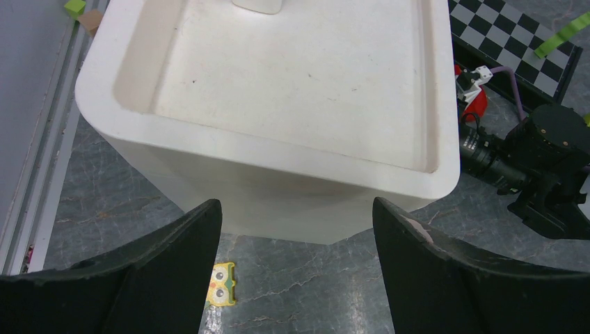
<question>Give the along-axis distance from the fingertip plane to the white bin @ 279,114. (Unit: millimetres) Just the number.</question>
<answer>56</answer>
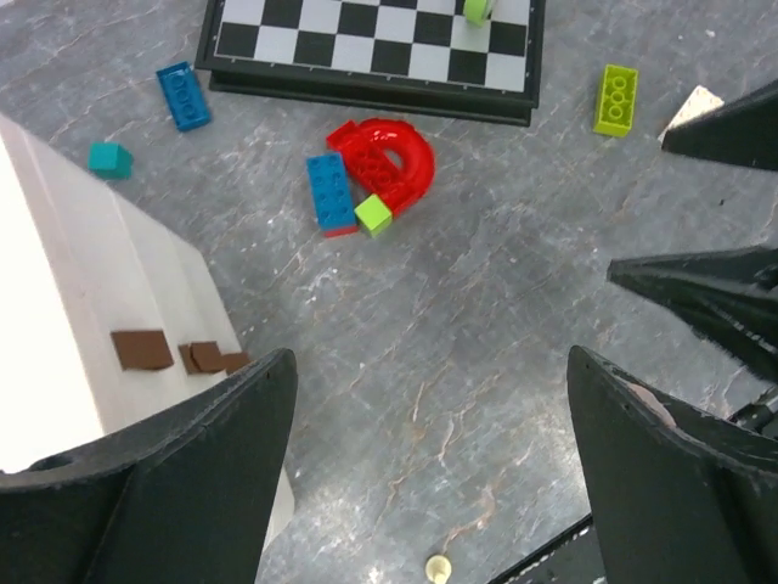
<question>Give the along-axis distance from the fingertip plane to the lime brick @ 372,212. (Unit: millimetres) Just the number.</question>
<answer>272</answer>
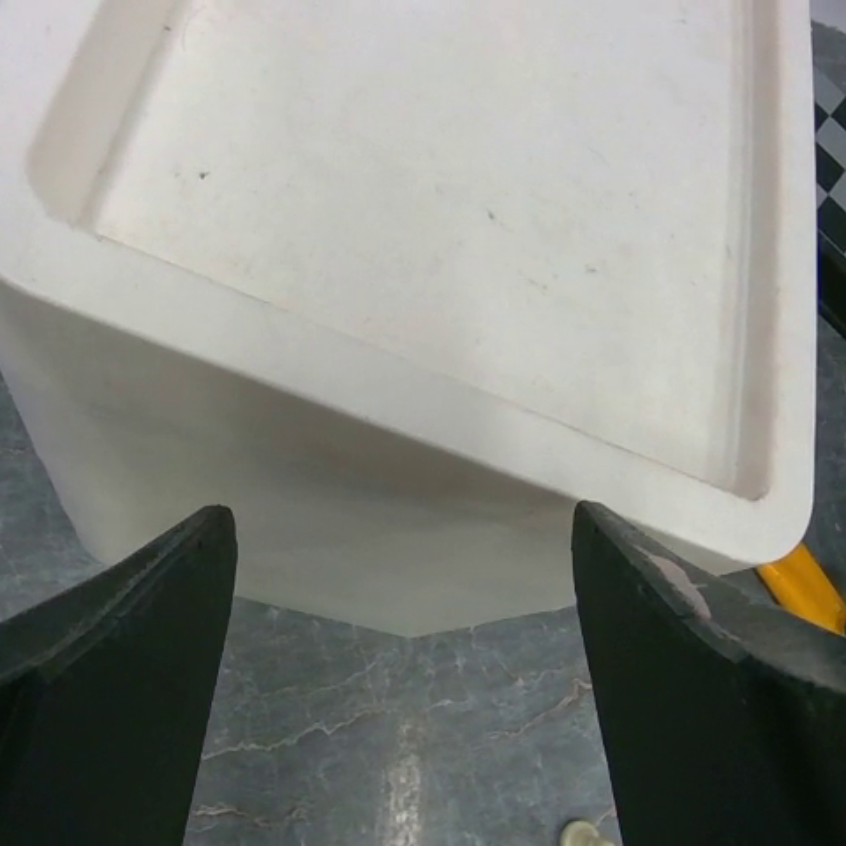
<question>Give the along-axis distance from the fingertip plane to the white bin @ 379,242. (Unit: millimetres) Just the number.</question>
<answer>66</answer>
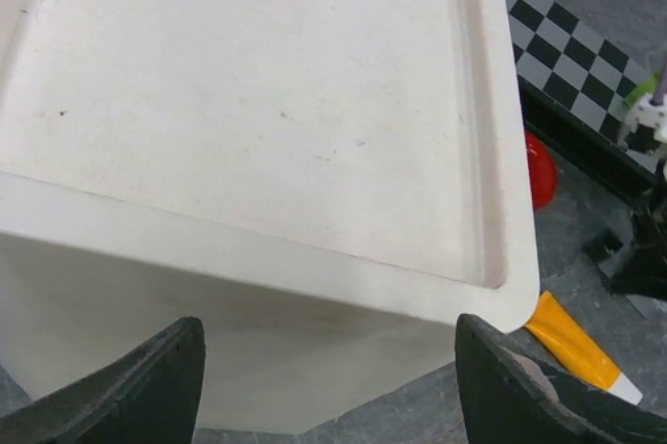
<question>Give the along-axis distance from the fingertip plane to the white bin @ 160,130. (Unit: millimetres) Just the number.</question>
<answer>65</answer>
